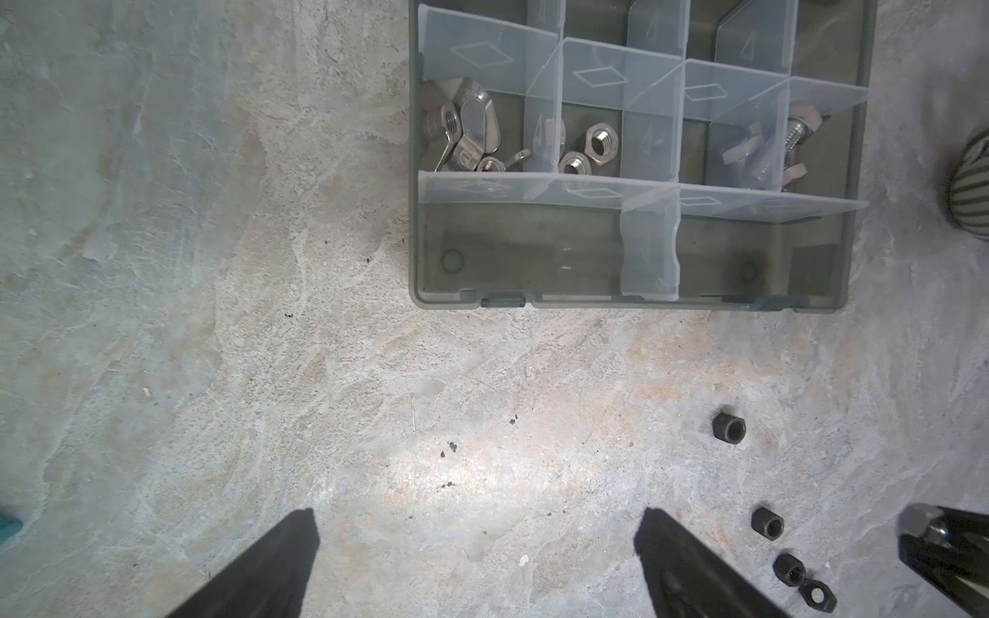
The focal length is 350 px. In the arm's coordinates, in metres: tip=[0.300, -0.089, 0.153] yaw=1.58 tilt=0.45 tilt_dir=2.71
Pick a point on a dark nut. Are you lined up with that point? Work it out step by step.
Dark nut: pixel (767, 522)
Going straight down, the gripper lands at: (430, 394)
Error right in the picture ≈ 0.286 m
Error up in the picture ≈ -0.116 m
Picture right, in the arm's axes = (cos(yaw), sin(yaw)) = (cos(1.58), sin(1.58)) = (-0.009, 1.000)
Picture up, in the arm's axes = (-sin(yaw), cos(yaw)) = (-1.000, -0.009)
Move = error right × picture right + error up × picture up = 0.286 × (-0.009, 1.000) + (-0.116) × (-1.000, -0.009) = (0.113, 0.287) m
Goal = tip + move = (0.300, -0.089) + (0.113, 0.287) = (0.413, 0.198) m
Distance to move = √(0.113² + 0.287²) = 0.308 m
Lined up (within 0.02 m)? 0.308 ≥ 0.02, so no
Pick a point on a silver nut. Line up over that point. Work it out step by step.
Silver nut: pixel (602, 136)
Going straight down, the gripper lands at: (430, 394)
Error right in the picture ≈ 0.122 m
Error up in the picture ≈ 0.168 m
Picture right, in the arm's axes = (cos(yaw), sin(yaw)) = (cos(1.58), sin(1.58)) = (-0.009, 1.000)
Picture up, in the arm's axes = (-sin(yaw), cos(yaw)) = (-1.000, -0.009)
Move = error right × picture right + error up × picture up = 0.122 × (-0.009, 1.000) + 0.168 × (-1.000, -0.009) = (-0.169, 0.120) m
Goal = tip + move = (0.300, -0.089) + (-0.169, 0.120) = (0.131, 0.031) m
Distance to move = √((-0.169)² + 0.120²) = 0.207 m
Lined up already (within 0.02 m)? 0.207 ≥ 0.02, so no
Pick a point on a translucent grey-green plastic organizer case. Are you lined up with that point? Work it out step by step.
Translucent grey-green plastic organizer case: pixel (654, 233)
Going straight down, the gripper lands at: (430, 394)
Error right in the picture ≈ 0.135 m
Error up in the picture ≈ 0.099 m
Picture right, in the arm's axes = (cos(yaw), sin(yaw)) = (cos(1.58), sin(1.58)) = (-0.009, 1.000)
Picture up, in the arm's axes = (-sin(yaw), cos(yaw)) = (-1.000, -0.009)
Move = error right × picture right + error up × picture up = 0.135 × (-0.009, 1.000) + 0.099 × (-1.000, -0.009) = (-0.100, 0.134) m
Goal = tip + move = (0.300, -0.089) + (-0.100, 0.134) = (0.200, 0.045) m
Distance to move = √((-0.100)² + 0.134²) = 0.167 m
Lined up (within 0.02 m)? 0.167 ≥ 0.02, so no
